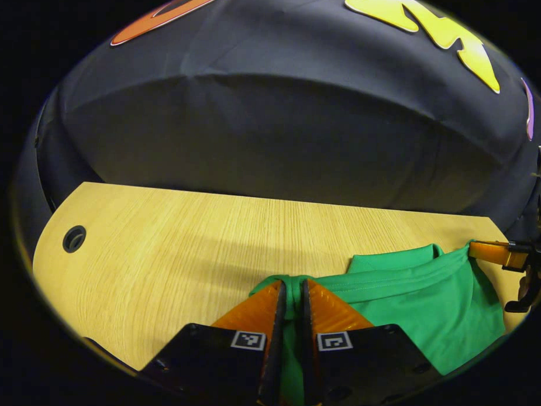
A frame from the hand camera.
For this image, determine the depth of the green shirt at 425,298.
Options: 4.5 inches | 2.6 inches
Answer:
4.5 inches
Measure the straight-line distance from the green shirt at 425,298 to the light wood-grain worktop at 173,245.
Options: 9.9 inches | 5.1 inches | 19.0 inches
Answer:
9.9 inches
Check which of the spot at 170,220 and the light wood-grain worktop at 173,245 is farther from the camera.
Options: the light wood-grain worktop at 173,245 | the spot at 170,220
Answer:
the spot at 170,220
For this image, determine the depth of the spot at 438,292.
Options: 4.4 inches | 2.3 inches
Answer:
4.4 inches
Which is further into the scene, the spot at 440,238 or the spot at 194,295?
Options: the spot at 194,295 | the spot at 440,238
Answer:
the spot at 440,238
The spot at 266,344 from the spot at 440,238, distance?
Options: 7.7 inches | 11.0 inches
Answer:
11.0 inches
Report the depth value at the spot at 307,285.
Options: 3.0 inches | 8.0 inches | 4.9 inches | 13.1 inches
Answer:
4.9 inches
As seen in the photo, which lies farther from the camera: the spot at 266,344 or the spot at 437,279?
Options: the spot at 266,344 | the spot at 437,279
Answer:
the spot at 437,279
